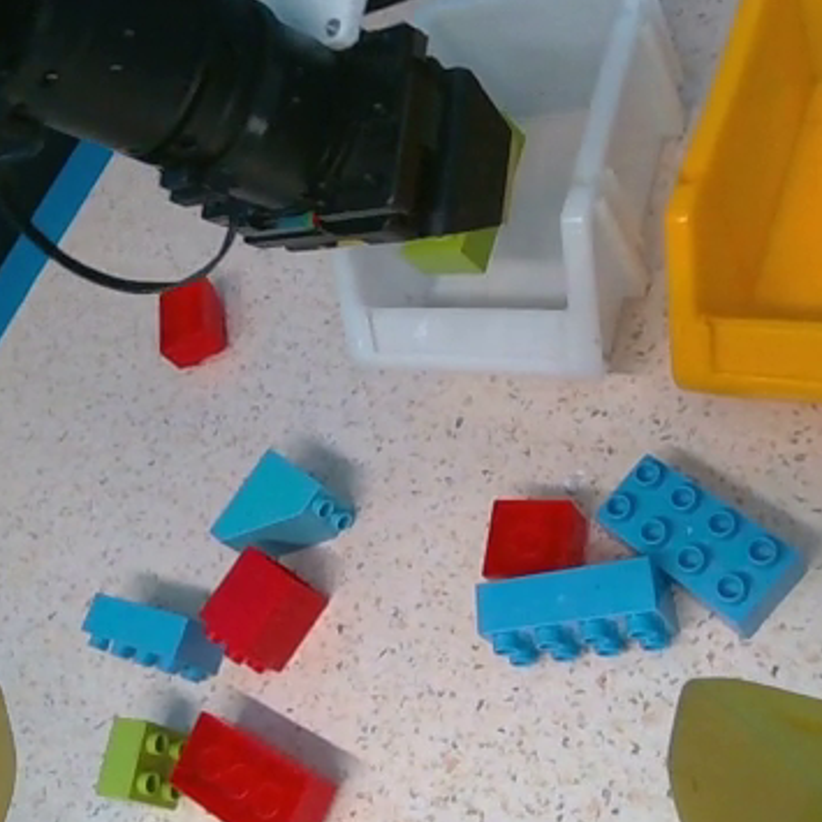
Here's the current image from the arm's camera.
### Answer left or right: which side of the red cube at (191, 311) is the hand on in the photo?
right

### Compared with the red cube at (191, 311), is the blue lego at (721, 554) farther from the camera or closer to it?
closer

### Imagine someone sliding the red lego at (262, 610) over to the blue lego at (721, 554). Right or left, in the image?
right

